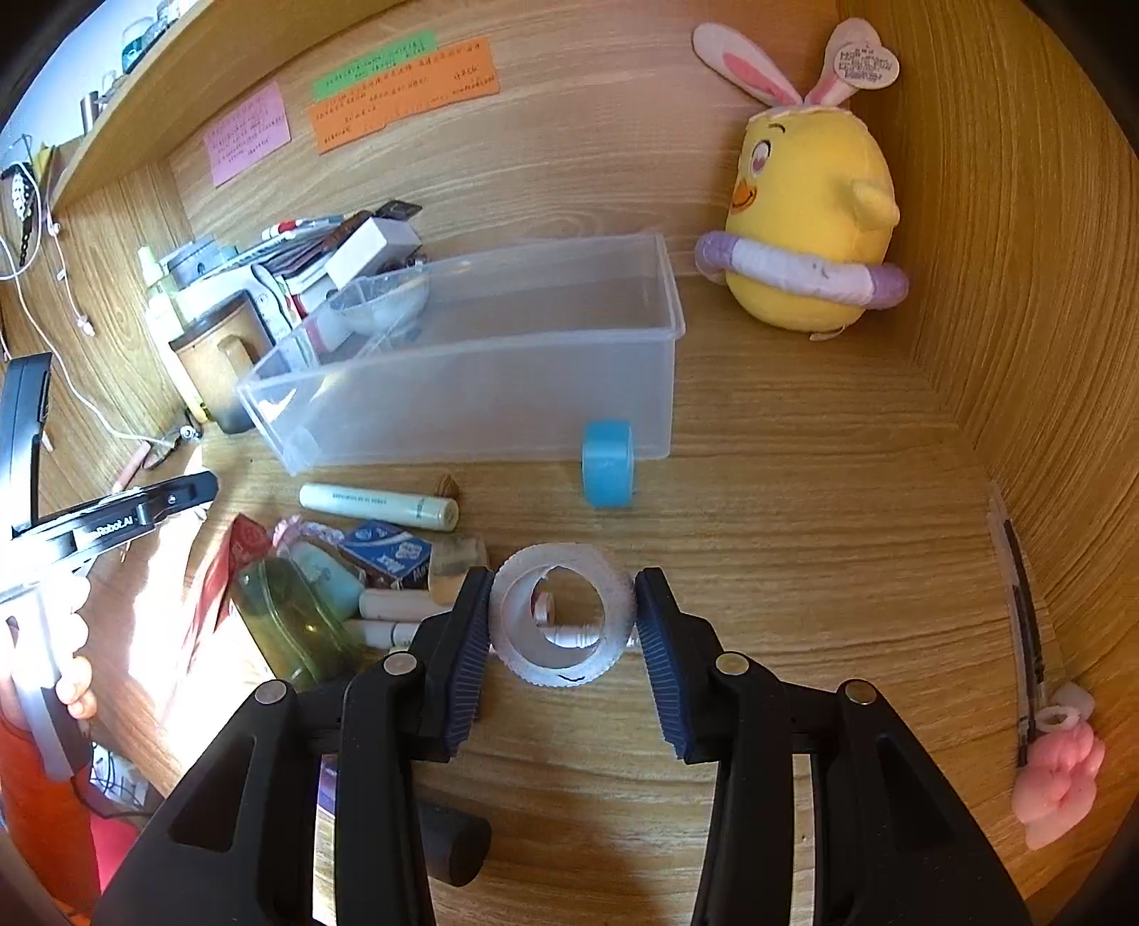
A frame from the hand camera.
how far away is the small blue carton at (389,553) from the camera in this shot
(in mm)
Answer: 188
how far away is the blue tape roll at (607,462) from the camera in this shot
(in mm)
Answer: 178
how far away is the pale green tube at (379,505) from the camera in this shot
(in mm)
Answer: 210
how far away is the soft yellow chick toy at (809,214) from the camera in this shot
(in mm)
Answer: 198
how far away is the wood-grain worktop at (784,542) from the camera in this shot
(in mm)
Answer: 170
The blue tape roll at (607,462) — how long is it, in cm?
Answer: 3.8
